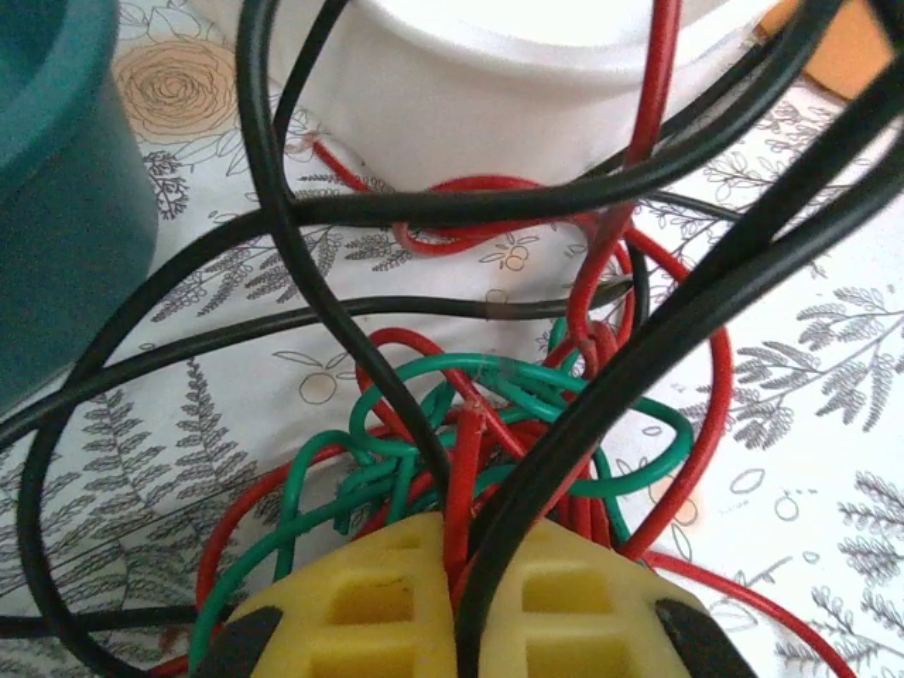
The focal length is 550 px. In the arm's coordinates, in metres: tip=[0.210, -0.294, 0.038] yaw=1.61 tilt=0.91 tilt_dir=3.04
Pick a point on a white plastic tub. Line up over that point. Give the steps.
White plastic tub: pixel (516, 102)
Where the gripper would land: (467, 541)
Gap right in the picture ≈ 0.007 m
Gap up in the picture ≈ 0.081 m
Picture right, in the arm's axes = (cos(yaw), sin(yaw)) = (cos(1.61), sin(1.61)) = (-0.039, 0.999)
Picture up, in the arm's axes = (-sin(yaw), cos(yaw)) = (-0.999, -0.039)
Move = gap right * picture right + gap up * picture up = 0.007 * (-0.039, 0.999) + 0.081 * (-0.999, -0.039) = (-0.081, 0.004) m
Target = tip + move = (0.210, -0.294) + (-0.081, 0.004) = (0.129, -0.290) m
Distance to move = sqrt((-0.081)^2 + 0.004^2) = 0.081 m
Lined up already (within 0.02 m)? 0.081 >= 0.02, so no
